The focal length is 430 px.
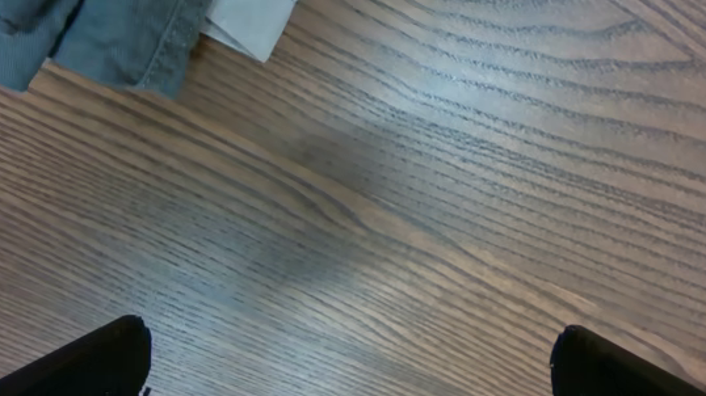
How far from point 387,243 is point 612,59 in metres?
0.127

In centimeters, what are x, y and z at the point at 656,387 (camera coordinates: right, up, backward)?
(4.7, -2.9, -6.6)

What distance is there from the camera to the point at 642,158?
19.6cm

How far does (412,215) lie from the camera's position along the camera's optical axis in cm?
19.7

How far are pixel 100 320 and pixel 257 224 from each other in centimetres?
9.0

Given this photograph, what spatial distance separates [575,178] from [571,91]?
4.1 cm

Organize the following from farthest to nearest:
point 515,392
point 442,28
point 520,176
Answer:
point 515,392 → point 520,176 → point 442,28

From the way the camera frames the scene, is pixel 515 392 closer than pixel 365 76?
No

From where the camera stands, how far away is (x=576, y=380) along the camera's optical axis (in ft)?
0.283

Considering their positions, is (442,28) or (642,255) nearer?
(442,28)

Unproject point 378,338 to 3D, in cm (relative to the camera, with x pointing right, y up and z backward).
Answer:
(1.3, -7.0, -21.4)

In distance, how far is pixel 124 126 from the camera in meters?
0.177

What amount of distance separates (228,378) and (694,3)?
10.78 inches

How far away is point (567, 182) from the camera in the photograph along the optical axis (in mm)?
197

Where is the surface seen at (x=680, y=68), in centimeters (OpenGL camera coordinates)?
(14.5, 5.7, -18.5)

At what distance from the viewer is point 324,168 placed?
18.8 cm

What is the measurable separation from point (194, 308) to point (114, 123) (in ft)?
0.298

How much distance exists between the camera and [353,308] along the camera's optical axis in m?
0.209

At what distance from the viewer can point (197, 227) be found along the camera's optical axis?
19.2cm

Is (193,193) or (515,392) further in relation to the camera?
(515,392)

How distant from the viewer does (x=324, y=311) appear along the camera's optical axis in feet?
0.682

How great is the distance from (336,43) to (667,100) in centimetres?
15.1

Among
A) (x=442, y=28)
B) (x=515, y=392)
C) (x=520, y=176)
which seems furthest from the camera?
(x=515, y=392)
